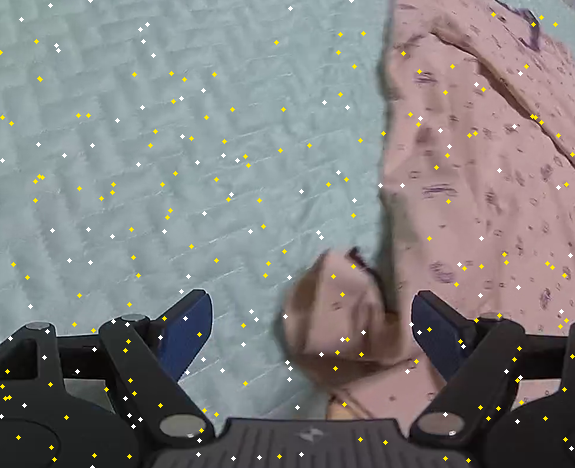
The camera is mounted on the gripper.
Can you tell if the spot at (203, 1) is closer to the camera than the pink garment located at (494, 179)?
yes
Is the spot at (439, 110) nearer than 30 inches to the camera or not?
yes
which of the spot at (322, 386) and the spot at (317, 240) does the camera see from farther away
spot at (317, 240)
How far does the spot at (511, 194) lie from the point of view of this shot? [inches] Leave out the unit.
11.5
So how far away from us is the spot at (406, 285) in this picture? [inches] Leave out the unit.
8.5
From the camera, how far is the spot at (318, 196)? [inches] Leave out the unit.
8.9
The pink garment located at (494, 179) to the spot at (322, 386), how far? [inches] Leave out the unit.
7.8
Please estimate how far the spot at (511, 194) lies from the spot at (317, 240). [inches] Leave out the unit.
6.7
